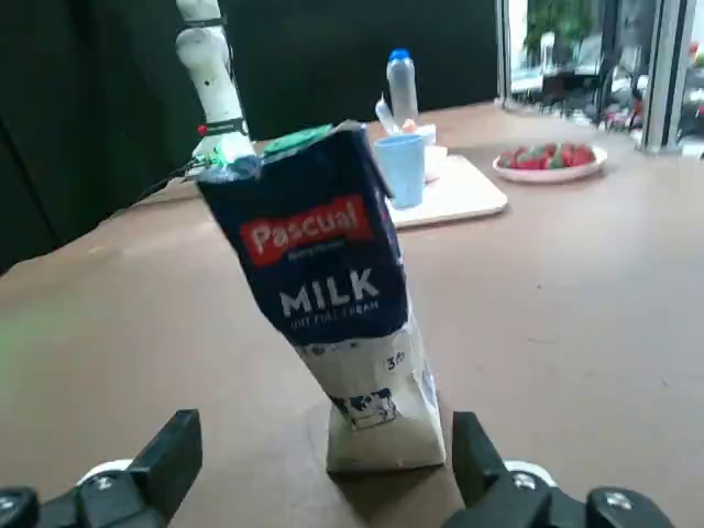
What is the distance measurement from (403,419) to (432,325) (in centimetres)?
16.1

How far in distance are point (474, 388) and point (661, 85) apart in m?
0.701

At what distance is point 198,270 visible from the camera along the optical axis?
1.974ft

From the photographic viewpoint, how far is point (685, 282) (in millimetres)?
373

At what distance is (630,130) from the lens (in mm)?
926

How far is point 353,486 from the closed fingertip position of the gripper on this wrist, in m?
0.117

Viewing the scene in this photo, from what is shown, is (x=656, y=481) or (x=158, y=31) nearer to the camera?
(x=656, y=481)

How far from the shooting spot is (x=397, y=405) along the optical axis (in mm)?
225

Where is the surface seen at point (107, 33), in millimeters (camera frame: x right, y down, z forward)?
(-640, -604, 1097)

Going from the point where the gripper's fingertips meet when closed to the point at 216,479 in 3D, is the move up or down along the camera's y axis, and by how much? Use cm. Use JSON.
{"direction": "down", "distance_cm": 8.1}

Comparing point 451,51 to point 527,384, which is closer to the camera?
point 527,384

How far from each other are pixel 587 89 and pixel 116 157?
137.9 centimetres

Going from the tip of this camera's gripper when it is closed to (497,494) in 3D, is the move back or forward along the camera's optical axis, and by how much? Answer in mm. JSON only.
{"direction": "back", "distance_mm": 64}

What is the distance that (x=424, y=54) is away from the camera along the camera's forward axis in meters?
1.718

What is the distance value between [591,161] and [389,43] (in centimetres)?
125.1

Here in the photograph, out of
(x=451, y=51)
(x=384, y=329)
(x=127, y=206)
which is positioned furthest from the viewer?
(x=451, y=51)

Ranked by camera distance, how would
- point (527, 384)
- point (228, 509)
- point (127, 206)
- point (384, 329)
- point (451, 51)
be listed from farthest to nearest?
point (451, 51)
point (127, 206)
point (527, 384)
point (228, 509)
point (384, 329)

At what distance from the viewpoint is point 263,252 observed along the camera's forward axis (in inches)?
6.91

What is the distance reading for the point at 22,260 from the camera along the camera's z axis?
810mm

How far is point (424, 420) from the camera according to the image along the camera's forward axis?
0.768ft

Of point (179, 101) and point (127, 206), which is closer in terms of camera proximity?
point (127, 206)

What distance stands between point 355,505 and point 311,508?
0.99 inches

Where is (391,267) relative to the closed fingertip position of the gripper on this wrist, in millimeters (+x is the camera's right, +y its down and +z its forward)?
(24, -54, 25)

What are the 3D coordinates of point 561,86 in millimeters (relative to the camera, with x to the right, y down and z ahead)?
(678, -585, 1378)

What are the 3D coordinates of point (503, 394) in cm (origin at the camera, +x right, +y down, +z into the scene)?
(10.3, 8.8, 29.2)

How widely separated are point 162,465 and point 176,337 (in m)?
0.353

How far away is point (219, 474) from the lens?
0.271m
